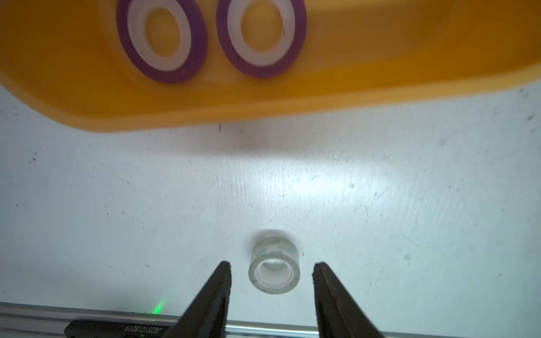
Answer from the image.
<question>Could you estimate how far the slim purple roll at (173,76) is from the fingertips of the gripper?</question>
<answer>0.13 metres</answer>
